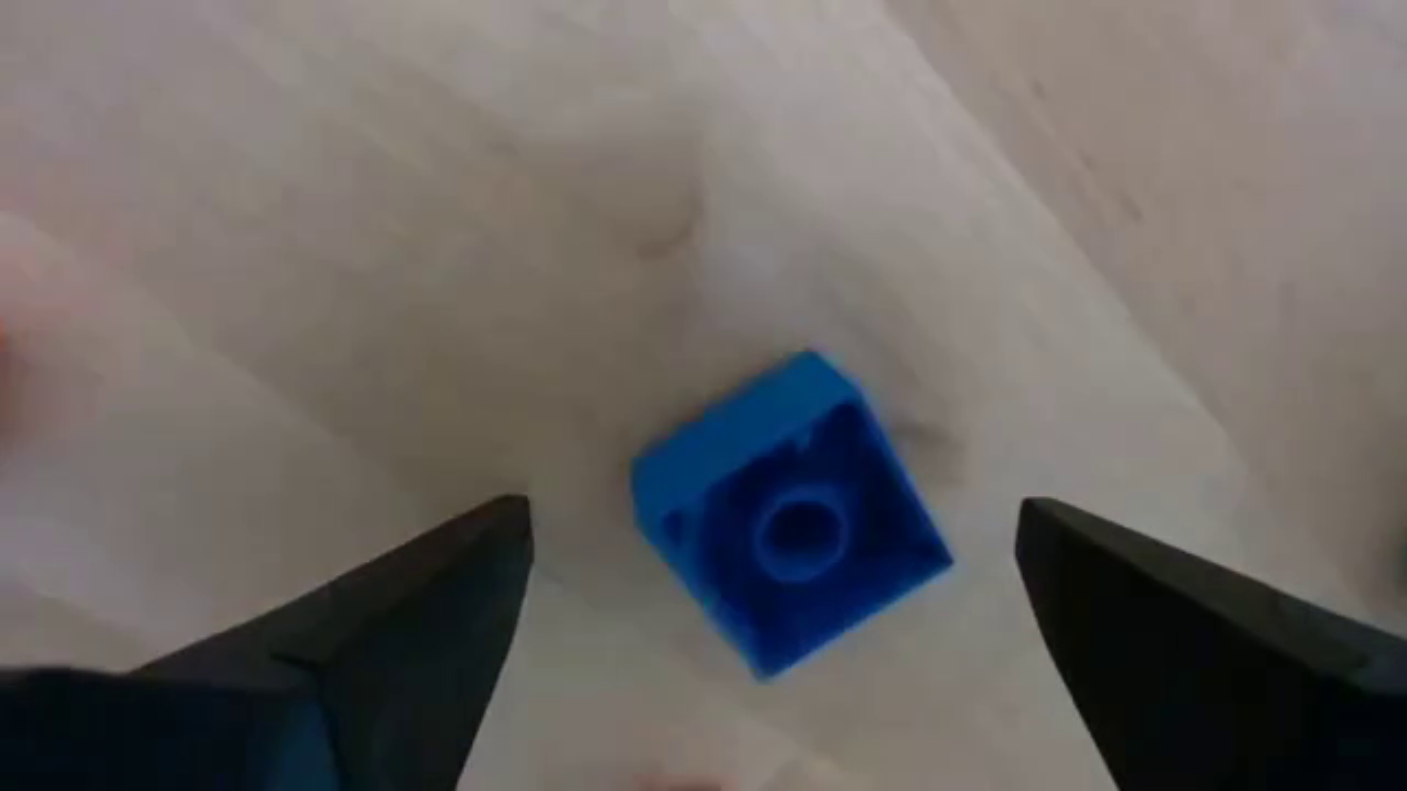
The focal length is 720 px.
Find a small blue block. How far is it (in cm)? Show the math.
Pixel: (788, 528)
Edge pixels: (715, 404), (854, 624)
Span in pixels = sqrt((854 - 715)^2 + (624 - 404)^2) = 260 px
Physical span ≈ 3.6 cm
Depth = focal length * physical span / span in pixels = 720 * 3.6 / 260 = 10.0 cm
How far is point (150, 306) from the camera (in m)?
0.093
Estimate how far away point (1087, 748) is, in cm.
14.5
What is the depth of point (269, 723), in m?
0.053
